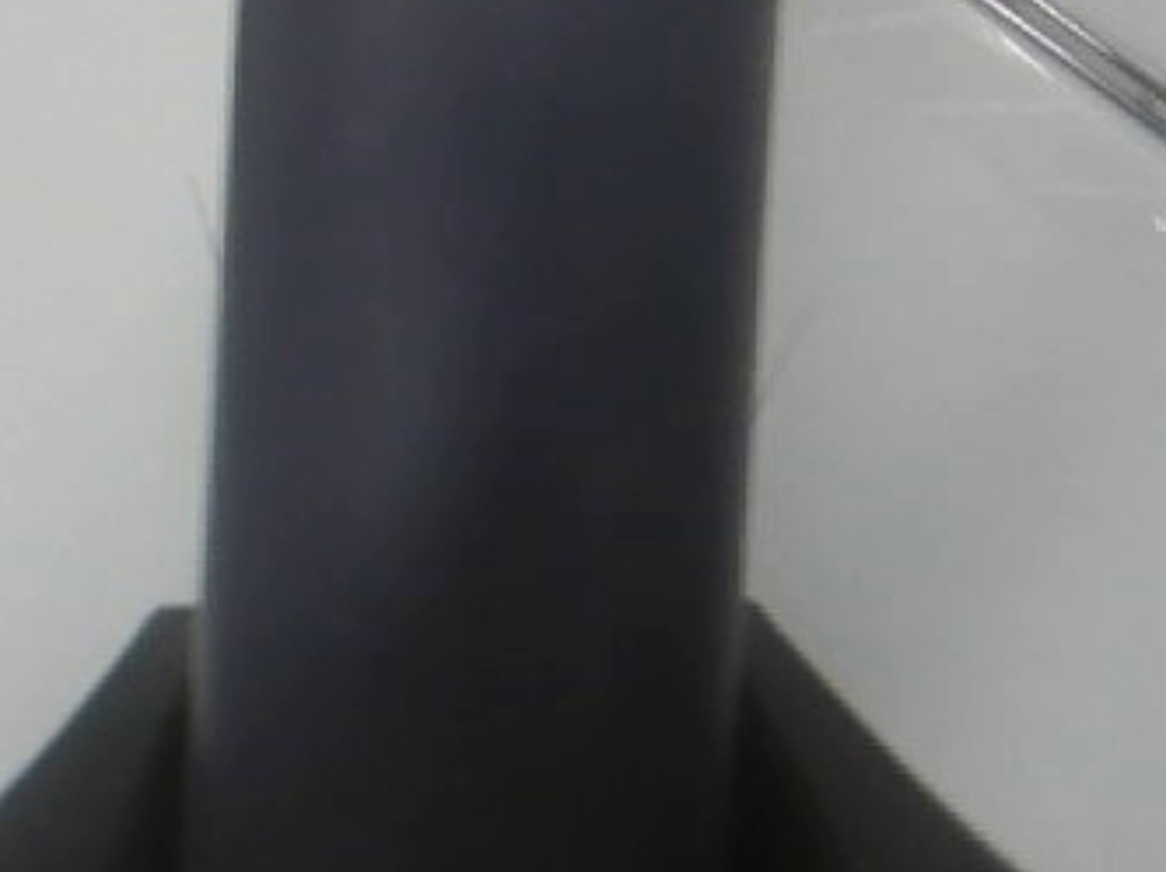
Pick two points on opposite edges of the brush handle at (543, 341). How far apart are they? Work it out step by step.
True span: about 2.9 cm
Edge pixels: (224, 321), (752, 355)
Span in the image = sqrt((752 - 224)^2 + (355 - 321)^2) = 529 px
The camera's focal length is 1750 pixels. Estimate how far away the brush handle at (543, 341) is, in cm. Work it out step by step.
Depth = focal length * true span / span in the image = 1750 * 2.9 / 529 = 9.6 cm
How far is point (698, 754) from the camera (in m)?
0.095
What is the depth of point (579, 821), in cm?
9.1
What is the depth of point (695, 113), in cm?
9.4
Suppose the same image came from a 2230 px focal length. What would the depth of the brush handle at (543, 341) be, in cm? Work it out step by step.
Depth = focal length * true span / span in the image = 2230 * 2.9 / 529 = 12.2 cm
